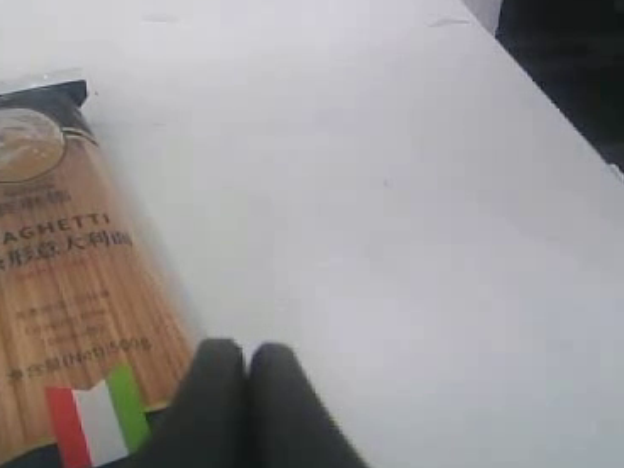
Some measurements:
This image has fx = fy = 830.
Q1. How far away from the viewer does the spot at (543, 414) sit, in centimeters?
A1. Approximately 33 cm.

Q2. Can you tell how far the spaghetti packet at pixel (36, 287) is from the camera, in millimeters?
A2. Approximately 328 mm.

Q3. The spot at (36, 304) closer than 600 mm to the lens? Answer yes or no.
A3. Yes.

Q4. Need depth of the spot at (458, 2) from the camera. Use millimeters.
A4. Approximately 645 mm.

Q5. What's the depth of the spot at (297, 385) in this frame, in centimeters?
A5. Approximately 10 cm.

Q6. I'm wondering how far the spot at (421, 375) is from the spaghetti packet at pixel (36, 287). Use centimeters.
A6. Approximately 16 cm.

